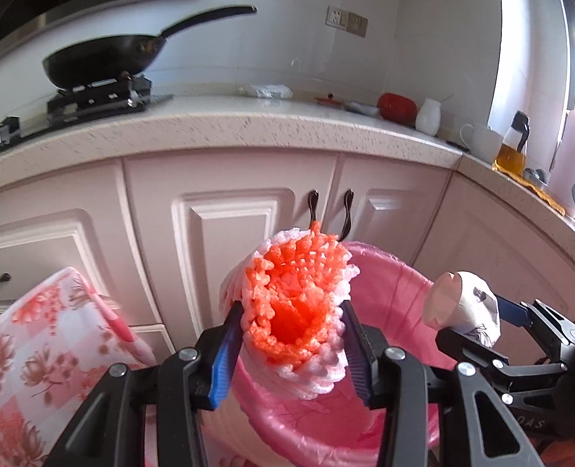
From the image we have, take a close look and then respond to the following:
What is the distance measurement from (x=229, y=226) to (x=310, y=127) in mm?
175

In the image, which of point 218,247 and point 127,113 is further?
point 218,247

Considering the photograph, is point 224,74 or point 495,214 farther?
point 224,74

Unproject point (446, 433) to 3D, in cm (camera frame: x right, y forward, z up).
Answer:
(5.2, 4.8, -6.4)

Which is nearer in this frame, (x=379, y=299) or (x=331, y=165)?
(x=379, y=299)

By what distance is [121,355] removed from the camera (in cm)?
19.3

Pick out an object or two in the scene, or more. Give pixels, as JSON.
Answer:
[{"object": "table", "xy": [31, 364]}]

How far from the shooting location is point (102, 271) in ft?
1.00

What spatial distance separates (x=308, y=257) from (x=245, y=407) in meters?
0.10

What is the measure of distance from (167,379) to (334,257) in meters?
0.10

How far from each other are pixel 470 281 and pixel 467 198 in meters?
0.39

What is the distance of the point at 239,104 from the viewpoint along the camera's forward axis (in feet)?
1.14

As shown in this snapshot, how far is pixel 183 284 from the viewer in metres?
0.38

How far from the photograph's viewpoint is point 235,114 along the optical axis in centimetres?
23.9

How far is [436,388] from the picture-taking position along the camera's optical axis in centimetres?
6.1

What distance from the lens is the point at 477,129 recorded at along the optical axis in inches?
17.31

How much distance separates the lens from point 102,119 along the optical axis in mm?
218

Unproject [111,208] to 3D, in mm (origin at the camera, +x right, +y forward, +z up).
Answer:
(-230, 263, 36)
